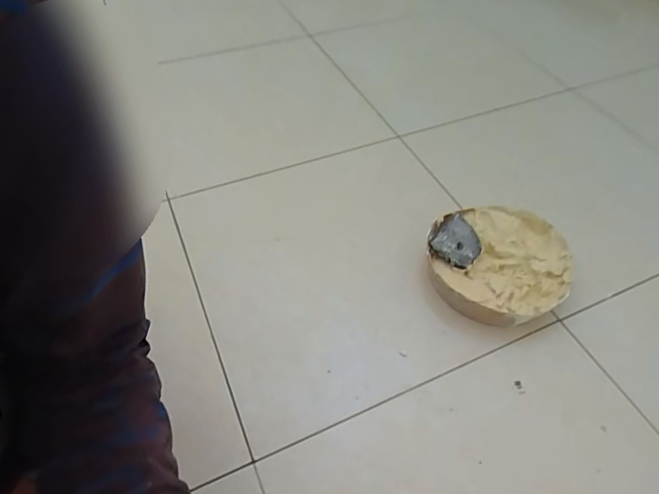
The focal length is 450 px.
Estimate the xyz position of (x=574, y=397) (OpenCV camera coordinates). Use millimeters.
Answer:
(276, 170, 503)

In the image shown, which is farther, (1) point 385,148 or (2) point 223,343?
(1) point 385,148

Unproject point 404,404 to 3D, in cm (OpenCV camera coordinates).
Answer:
(8.3, 17.4, 49.4)

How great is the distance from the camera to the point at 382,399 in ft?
1.63

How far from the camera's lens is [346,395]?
1.631 feet

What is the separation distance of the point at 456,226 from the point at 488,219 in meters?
0.06

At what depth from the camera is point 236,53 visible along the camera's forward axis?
1048 millimetres

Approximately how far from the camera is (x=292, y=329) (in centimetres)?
55.2

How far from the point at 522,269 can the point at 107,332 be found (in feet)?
1.64

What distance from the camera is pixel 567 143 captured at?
3.226ft

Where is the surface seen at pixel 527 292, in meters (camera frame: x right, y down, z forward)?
(0.257, 0.059, 0.580)

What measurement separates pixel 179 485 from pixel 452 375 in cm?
32.2

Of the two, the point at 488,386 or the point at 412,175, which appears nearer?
the point at 488,386

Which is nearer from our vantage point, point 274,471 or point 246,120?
point 274,471

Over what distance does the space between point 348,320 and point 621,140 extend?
79.7cm

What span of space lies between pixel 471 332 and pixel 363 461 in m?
0.20

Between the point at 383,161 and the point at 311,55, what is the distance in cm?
34.3

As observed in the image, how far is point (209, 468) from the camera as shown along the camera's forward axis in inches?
17.33

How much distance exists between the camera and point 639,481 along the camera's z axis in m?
0.45

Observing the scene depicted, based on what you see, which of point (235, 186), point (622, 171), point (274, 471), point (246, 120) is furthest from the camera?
point (246, 120)

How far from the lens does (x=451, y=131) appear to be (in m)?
0.95

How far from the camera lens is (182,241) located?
62.5 cm

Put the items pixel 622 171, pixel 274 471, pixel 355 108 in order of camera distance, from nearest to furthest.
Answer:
pixel 274 471 < pixel 355 108 < pixel 622 171
